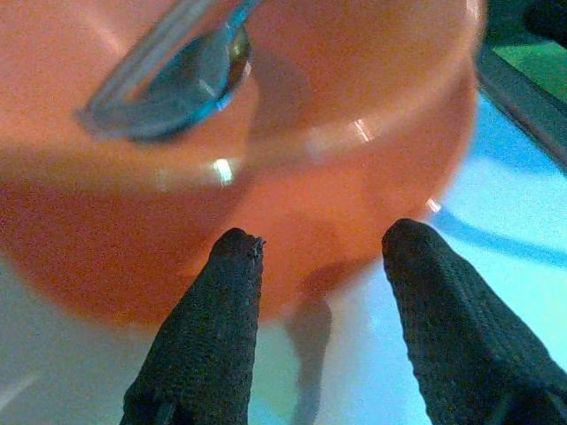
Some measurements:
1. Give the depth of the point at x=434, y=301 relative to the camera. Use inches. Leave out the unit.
2.8
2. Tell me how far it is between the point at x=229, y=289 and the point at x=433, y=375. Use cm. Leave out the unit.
4.4
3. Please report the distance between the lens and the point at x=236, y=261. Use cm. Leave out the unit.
8.3
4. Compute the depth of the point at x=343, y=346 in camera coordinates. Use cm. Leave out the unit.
11.3
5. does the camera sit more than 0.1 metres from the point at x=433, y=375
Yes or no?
No
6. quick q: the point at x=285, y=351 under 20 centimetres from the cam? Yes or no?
Yes
